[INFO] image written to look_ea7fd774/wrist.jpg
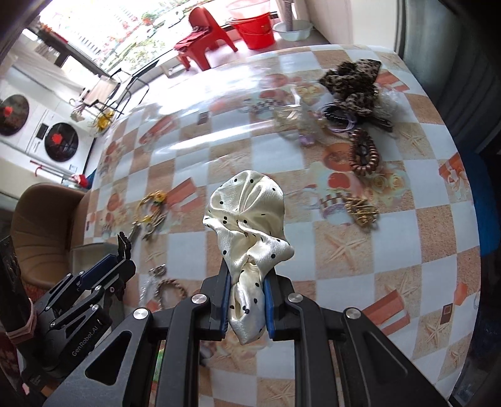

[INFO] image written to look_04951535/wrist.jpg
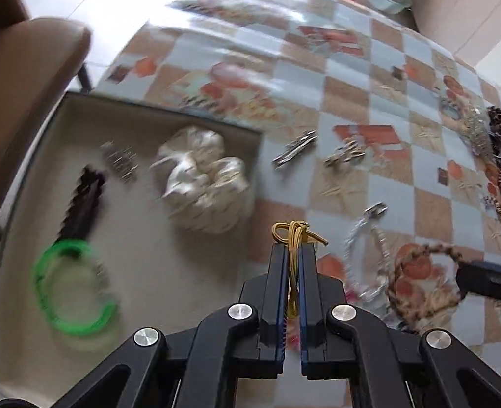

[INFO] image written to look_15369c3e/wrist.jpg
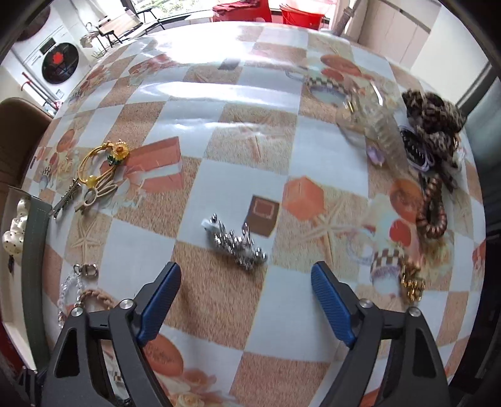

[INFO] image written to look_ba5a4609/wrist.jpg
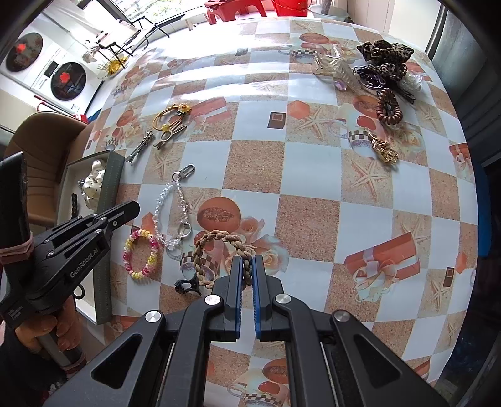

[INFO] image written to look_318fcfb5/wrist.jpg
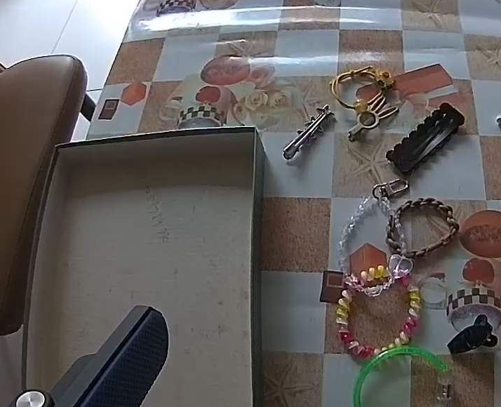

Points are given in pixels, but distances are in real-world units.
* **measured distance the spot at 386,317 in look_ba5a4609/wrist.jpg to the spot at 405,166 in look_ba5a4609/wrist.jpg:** 18.0 cm.
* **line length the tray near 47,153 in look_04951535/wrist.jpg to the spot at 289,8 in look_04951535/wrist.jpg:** 39.2 cm.
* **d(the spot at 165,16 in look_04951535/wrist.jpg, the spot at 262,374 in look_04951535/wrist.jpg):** 43.0 cm.
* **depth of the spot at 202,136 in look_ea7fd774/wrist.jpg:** 29.0 cm.
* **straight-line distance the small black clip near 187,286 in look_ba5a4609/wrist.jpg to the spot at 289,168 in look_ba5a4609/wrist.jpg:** 17.5 cm.
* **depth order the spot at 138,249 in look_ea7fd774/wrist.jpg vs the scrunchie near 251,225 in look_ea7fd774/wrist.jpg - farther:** The spot at 138,249 in look_ea7fd774/wrist.jpg.
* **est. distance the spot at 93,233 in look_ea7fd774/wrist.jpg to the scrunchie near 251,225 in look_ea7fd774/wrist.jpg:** 44.6 cm.
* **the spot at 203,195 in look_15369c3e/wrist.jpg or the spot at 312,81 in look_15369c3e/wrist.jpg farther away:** The spot at 312,81 in look_15369c3e/wrist.jpg.
